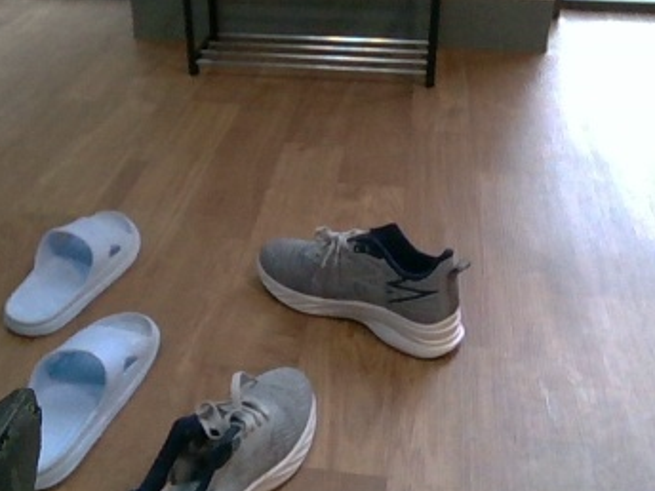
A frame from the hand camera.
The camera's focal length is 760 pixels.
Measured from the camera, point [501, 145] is 136.5 cm away.
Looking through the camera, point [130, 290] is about 96.5 cm away.
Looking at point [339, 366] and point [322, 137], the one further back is point [322, 137].
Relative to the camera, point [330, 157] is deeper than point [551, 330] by 39.1 cm.
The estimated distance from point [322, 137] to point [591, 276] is 56.2 cm.
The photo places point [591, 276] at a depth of 101.7 cm.
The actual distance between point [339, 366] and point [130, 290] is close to 29.8 cm.
